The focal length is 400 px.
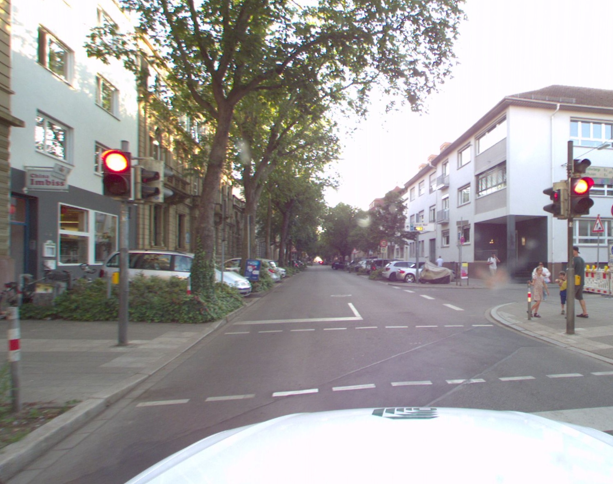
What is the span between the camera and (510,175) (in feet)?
70.0

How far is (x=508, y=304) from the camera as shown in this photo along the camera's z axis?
1148 centimetres

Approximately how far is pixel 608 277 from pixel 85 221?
20850 millimetres

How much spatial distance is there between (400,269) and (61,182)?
1760cm

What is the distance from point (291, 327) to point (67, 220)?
1450cm

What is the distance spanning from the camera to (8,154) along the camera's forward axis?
44.4 ft

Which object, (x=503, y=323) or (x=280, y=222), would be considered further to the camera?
(x=280, y=222)

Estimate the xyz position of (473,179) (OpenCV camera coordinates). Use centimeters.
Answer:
(1213, -450, 2681)

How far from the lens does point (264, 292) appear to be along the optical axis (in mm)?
17661

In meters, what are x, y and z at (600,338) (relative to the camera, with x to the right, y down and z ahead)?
(5.55, 1.80, 6.39)

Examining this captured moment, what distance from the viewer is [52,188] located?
1454 cm

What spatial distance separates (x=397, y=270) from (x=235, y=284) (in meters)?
15.5

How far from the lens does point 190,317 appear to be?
9792 mm

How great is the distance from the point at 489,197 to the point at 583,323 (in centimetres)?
1813

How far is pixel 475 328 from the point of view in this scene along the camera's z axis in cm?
802

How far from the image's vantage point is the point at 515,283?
21.0 metres

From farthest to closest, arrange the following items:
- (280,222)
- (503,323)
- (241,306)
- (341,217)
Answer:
(341,217) > (280,222) > (241,306) > (503,323)

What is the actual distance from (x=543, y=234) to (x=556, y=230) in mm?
776

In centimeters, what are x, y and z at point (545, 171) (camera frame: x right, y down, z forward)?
(1429, -425, 2124)

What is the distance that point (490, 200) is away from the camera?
24.2 metres

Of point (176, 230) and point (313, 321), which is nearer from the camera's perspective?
point (313, 321)

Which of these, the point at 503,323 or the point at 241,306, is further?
the point at 241,306

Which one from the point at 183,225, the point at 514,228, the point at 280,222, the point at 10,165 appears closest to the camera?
the point at 10,165
